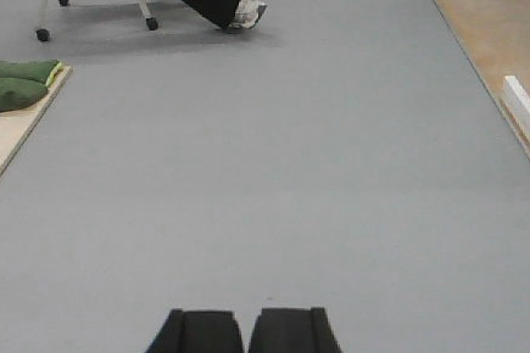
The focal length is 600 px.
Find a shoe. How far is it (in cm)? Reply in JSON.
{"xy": [250, 10], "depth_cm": 255.7}
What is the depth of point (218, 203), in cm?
162.1
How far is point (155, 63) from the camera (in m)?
2.44
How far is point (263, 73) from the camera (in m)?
2.27
